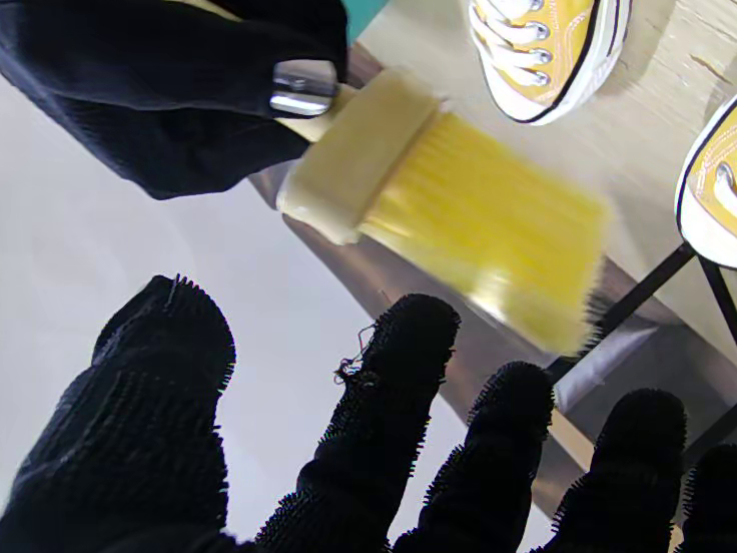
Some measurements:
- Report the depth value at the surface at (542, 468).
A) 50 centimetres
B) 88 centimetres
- A
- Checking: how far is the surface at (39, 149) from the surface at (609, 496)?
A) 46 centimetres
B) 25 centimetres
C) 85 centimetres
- C
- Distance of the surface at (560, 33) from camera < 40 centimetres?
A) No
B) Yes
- B
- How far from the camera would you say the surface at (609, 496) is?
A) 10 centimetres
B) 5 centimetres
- A
